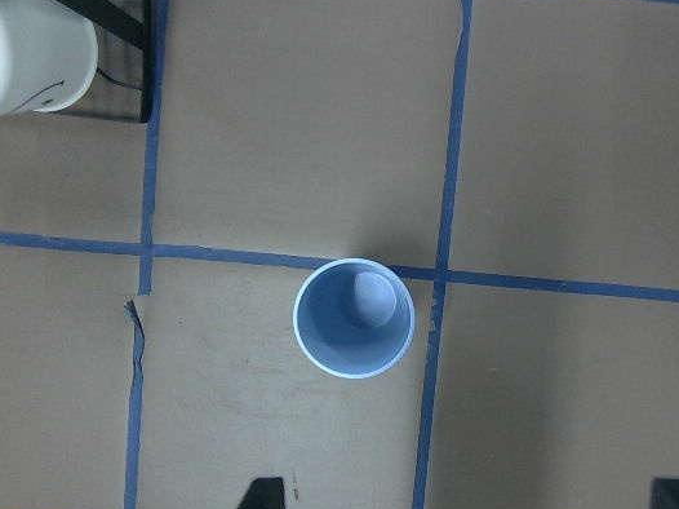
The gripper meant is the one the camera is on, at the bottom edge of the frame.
1. What is the forward (approach-axis) distance from the jaw tips to the cup @ (354, 319)? Say it as you would aloud.
three hundred thirty millimetres
2. distance left right from fingers to the cup @ (354, 319)? Say it as you would aloud.
left by sixty-six millimetres
